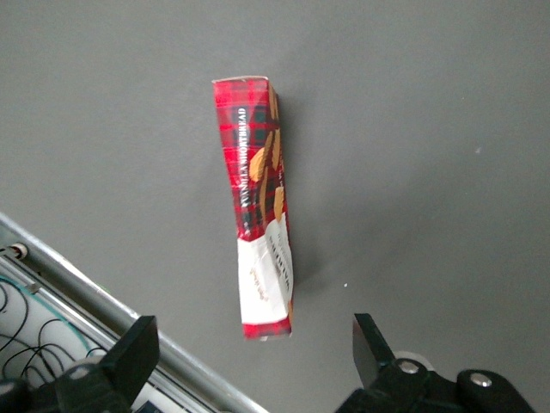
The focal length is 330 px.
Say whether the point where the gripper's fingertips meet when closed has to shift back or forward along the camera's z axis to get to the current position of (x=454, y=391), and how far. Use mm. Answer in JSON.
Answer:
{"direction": "back", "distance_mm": 66}

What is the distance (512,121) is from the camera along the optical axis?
0.345 m

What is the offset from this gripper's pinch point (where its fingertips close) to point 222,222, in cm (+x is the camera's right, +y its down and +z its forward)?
(-5.0, -4.0, 21.0)

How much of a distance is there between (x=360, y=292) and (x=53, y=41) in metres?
0.426

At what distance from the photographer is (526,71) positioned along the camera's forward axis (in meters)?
0.335

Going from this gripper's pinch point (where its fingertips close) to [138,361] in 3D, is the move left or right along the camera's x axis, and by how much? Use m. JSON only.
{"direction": "left", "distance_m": 0.041}

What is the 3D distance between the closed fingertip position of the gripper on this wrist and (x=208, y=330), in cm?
26.0

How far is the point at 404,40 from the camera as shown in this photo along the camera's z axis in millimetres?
333

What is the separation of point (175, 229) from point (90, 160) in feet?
0.389

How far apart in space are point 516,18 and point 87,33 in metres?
0.430

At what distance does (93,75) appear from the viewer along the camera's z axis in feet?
1.139

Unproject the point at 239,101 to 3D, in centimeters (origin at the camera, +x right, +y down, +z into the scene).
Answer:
(-2.7, -7.6, 23.3)

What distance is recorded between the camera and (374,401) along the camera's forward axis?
0.082 m

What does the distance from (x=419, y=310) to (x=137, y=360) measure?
1.133 ft

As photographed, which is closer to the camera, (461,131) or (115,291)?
(461,131)

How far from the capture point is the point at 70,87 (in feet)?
1.148

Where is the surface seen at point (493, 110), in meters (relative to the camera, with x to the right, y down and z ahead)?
(0.224, -0.104, 0.343)

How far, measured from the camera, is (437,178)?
0.358 m

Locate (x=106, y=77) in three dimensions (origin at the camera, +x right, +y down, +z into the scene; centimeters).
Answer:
(-18.0, -14.0, 34.8)

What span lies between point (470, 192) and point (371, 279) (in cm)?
14.3

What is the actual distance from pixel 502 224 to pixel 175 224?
1.190 ft

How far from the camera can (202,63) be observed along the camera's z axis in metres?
0.343

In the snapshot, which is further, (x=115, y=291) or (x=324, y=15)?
(x=115, y=291)

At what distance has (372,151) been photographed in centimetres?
35.5

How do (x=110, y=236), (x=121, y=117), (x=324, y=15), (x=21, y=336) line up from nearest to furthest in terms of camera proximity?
(x=324, y=15) → (x=121, y=117) → (x=110, y=236) → (x=21, y=336)

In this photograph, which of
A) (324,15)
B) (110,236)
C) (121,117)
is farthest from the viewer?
(110,236)

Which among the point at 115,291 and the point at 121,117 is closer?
the point at 121,117
